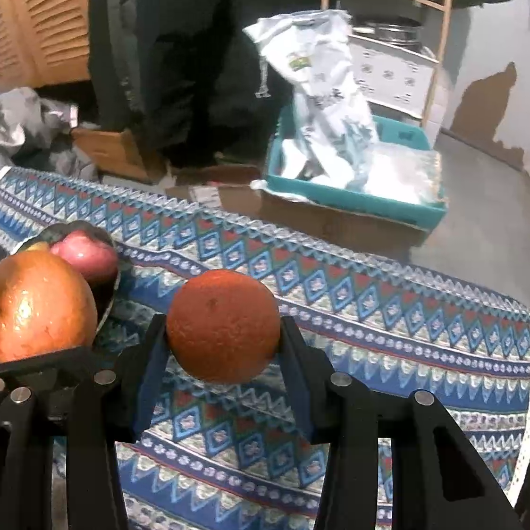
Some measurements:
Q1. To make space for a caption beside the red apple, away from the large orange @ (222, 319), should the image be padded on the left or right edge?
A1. Left

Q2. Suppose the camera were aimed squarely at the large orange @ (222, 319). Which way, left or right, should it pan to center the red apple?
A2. Left

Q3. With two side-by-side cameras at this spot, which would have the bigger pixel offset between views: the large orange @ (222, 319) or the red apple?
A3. The large orange

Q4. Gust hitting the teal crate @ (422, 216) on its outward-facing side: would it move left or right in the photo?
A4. Left

